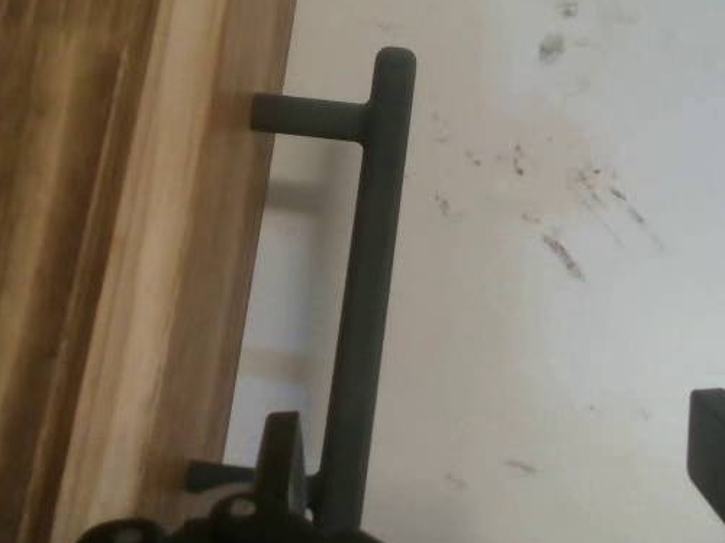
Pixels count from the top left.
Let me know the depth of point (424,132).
14.8 inches
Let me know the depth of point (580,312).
13.8 inches
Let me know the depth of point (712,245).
14.0 inches
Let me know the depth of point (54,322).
8.5 inches
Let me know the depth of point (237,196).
11.8 inches
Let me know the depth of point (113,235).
9.0 inches
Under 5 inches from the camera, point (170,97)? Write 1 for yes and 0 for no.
0
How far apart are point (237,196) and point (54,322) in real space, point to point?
3.8 inches
